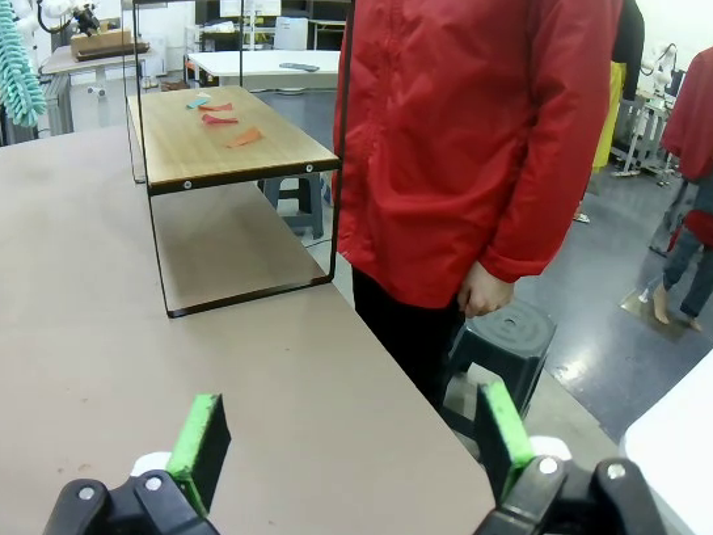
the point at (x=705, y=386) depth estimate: 47 centimeters
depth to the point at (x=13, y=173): 79 centimeters
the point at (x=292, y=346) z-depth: 48 centimeters
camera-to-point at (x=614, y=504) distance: 8 centimeters
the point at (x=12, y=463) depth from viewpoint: 30 centimeters
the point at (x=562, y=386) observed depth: 150 centimeters
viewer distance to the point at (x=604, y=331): 177 centimeters
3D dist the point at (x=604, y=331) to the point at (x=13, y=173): 206 centimeters
